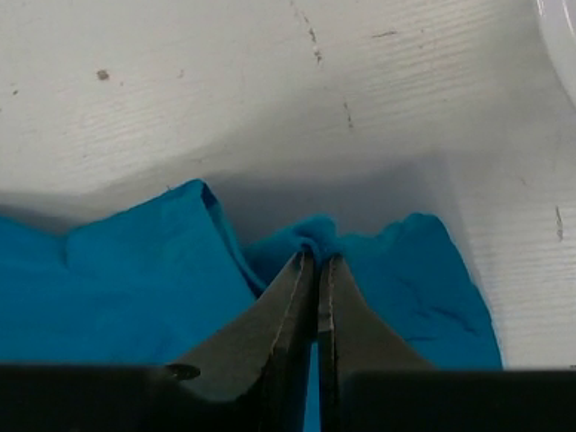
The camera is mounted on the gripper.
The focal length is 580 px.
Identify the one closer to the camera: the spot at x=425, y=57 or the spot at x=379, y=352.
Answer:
The spot at x=379, y=352.
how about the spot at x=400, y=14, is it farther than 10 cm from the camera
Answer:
yes
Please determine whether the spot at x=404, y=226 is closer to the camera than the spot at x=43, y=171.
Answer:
yes
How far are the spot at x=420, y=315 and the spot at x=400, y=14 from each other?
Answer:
It's about 13.4 cm.
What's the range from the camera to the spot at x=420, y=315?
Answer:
26.5 cm, roughly.
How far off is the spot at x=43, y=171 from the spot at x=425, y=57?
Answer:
Best guess: 21.2 cm.
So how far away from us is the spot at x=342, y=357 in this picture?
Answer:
Looks like 8.3 cm.
